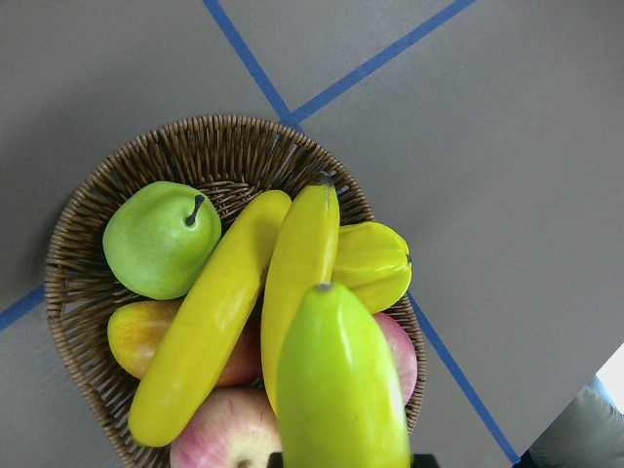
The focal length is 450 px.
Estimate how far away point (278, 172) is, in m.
0.345
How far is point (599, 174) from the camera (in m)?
0.470
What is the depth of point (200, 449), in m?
0.263
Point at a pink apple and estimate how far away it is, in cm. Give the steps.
Position in the image: (400, 341)
Opposite edges: (388, 315), (413, 389)
Size in pixels = √((413 - 388)² + (389 - 315)²) = 78 px
Real size ≈ 5.5 cm
Distance = focal length · real size / size in pixels = 450 · 5.5 / 78 = 31.7 cm
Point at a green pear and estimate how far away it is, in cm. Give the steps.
Position in the image: (161, 236)
Opposite edges: (130, 290), (189, 186)
Size in pixels = √((189 - 130)² + (290 - 186)²) = 120 px
Real size ≈ 7.3 cm
Distance = focal length · real size / size in pixels = 450 · 7.3 / 120 = 27.4 cm
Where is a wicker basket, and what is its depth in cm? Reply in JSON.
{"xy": [232, 156], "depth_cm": 32.7}
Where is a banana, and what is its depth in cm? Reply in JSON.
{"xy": [205, 331], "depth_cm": 25.1}
